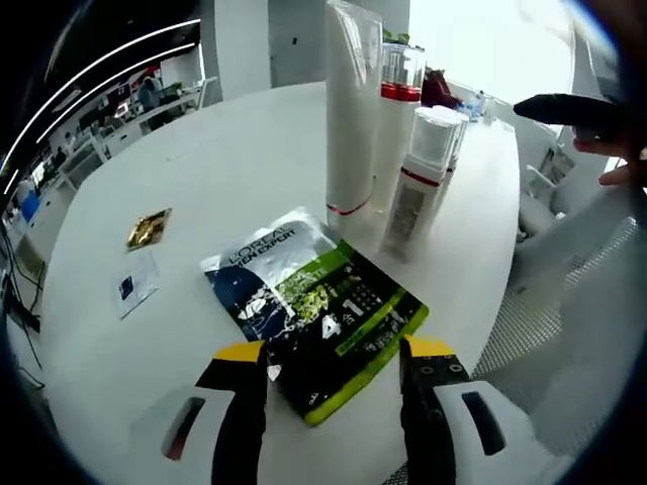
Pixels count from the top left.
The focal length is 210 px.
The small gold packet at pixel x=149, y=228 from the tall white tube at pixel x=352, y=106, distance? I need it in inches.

10.7 in

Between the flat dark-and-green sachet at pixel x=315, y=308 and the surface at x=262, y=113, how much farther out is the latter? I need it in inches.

14.0 in

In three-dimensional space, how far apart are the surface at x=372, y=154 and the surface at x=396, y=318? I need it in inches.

4.8 in

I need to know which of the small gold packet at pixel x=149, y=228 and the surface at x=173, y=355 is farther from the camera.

the small gold packet at pixel x=149, y=228

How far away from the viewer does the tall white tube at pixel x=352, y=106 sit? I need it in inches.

4.2 in

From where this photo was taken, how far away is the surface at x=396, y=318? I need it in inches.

5.6 in

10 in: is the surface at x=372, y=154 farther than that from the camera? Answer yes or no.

no

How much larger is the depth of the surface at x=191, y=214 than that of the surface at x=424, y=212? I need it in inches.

3.3 in

